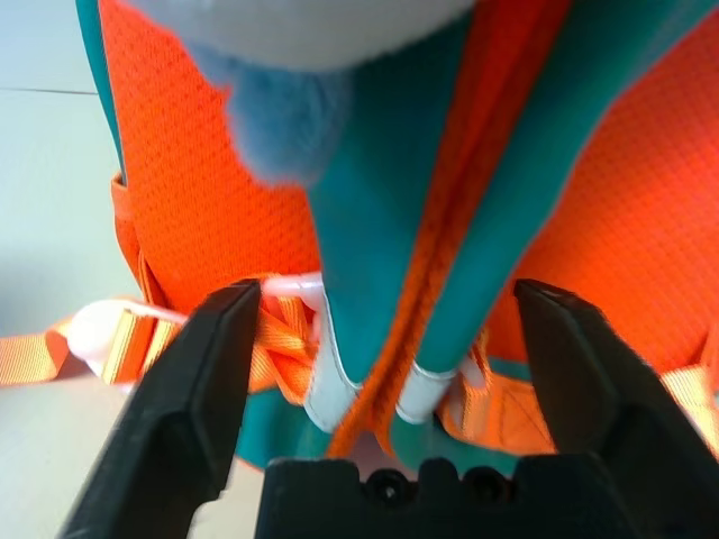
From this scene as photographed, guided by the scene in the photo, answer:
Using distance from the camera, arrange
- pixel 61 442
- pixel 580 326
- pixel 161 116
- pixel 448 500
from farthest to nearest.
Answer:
1. pixel 61 442
2. pixel 161 116
3. pixel 580 326
4. pixel 448 500

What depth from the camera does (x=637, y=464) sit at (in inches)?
3.02

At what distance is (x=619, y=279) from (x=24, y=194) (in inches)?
14.45

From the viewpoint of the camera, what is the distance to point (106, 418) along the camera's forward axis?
204 millimetres

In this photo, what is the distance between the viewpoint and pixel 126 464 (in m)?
0.07

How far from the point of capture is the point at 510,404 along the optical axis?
0.486ft

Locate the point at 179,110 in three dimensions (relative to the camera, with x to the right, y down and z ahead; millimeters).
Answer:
(-51, -46, 129)

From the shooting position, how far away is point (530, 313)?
0.381 feet

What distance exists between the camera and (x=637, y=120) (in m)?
0.12

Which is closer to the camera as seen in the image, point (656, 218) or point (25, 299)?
point (656, 218)

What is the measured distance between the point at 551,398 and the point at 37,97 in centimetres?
49.7

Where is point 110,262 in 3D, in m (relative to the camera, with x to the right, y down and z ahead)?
(-0.149, -0.004, 0.270)

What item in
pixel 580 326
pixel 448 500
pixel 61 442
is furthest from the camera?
pixel 61 442

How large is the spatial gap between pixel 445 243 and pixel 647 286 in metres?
0.09

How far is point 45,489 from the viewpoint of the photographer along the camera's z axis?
183 mm

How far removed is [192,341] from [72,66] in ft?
1.64

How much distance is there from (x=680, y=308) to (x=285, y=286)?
13.5cm

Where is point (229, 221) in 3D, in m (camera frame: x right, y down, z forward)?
(-0.040, -0.015, 0.143)

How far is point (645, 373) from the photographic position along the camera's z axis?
81mm

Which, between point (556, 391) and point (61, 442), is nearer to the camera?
point (556, 391)

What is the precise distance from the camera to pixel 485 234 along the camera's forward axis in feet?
0.33

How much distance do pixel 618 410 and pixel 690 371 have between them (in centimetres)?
10.6

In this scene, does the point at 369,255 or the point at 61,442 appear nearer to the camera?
the point at 369,255
